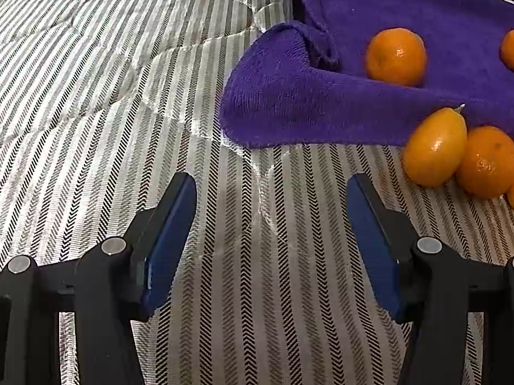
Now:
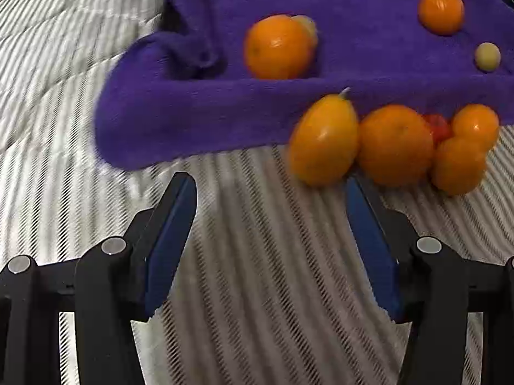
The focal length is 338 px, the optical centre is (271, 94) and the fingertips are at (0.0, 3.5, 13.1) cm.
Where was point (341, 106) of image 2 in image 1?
[457, 119]
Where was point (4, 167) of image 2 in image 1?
[107, 123]
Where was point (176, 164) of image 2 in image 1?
[297, 148]
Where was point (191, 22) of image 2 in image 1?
[314, 17]
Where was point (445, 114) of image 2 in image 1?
out of view
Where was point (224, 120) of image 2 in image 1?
[352, 115]
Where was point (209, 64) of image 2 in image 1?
[333, 61]
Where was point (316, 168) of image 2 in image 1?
[427, 169]
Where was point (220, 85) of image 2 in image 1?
[354, 81]
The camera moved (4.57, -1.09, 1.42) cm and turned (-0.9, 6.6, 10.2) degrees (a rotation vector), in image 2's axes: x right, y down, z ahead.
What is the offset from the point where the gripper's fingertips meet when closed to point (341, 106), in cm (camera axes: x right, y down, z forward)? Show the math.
Same point in image 1: (457, 119)
Lens distortion: too large to triangulate
Depth: about 15.1 cm
Right of the camera = (x - centre x) * depth / focal length = (341 - 271) * 15.1 / 338 = 3.1 cm
Down from the camera = (y - centre y) * depth / focal length = (106 - 94) * 15.1 / 338 = 0.5 cm
From the fingertips = (right, down, depth) - fingertips = (3.1, 0.5, 15.1) - (0.0, 3.5, 13.1) = (3.1, -3.0, 2.0) cm
Would the fingertips close on that exact spot? no
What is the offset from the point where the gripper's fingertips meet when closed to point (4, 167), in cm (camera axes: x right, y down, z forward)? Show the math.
Same point in image 1: (107, 123)
Lens distortion: too large to triangulate
Depth: about 14.2 cm
Right of the camera: about -14.9 cm
Down from the camera: about 4.1 cm
From the fingertips = (right, down, depth) - fingertips = (-14.9, 4.1, 14.2) - (0.0, 3.5, 13.1) = (-14.9, 0.6, 1.1) cm
Would the fingertips close on that exact spot? no
